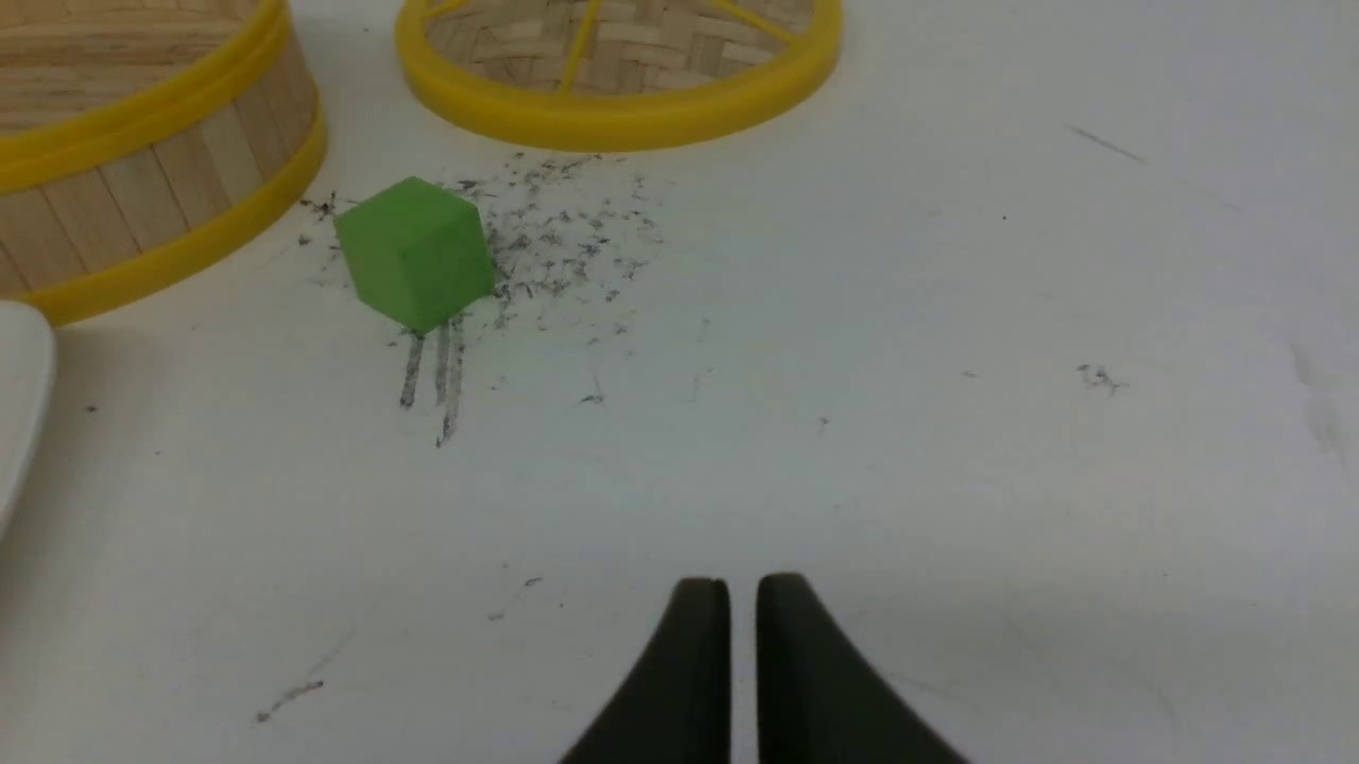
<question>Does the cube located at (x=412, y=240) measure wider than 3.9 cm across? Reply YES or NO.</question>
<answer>YES.</answer>
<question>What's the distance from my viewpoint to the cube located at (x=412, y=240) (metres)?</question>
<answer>Its depth is about 0.305 m.</answer>
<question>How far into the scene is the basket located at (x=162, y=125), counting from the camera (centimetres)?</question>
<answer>Estimated at 32.1 cm.</answer>
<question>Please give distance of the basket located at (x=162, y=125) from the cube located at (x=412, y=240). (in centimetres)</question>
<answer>~9.8 cm</answer>
